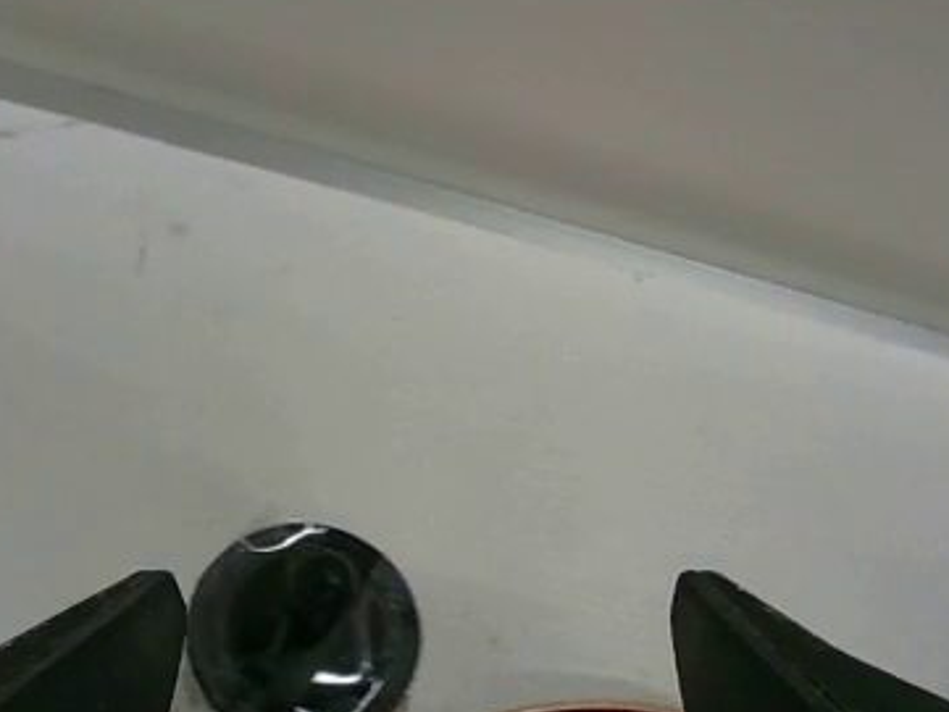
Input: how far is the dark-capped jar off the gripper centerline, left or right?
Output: 0.034 m to the left
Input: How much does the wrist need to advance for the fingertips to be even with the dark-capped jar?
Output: roughly 0.049 m
